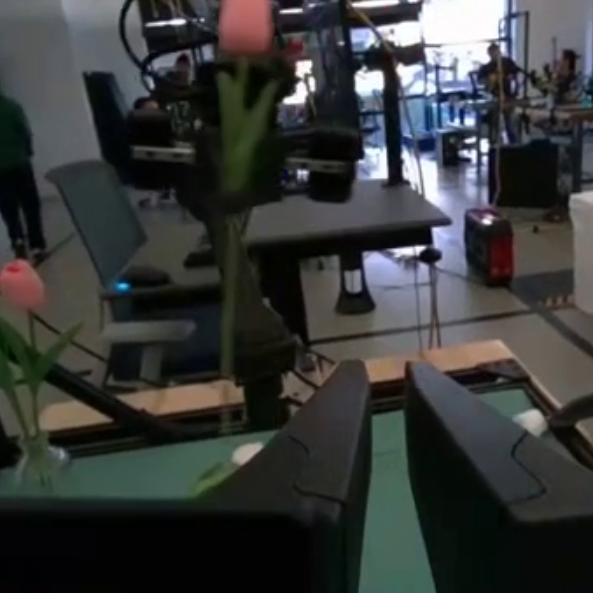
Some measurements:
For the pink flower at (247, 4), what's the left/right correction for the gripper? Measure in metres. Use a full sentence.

Laterally, the pink flower at (247, 4) lies away from the gripper tips by 0.078 metres to the left.

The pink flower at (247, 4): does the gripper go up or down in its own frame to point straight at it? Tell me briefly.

Go up.

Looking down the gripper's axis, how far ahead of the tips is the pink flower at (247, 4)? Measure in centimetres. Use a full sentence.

The approach depth from the fingertips to the pink flower at (247, 4) is about 38.3 centimetres.

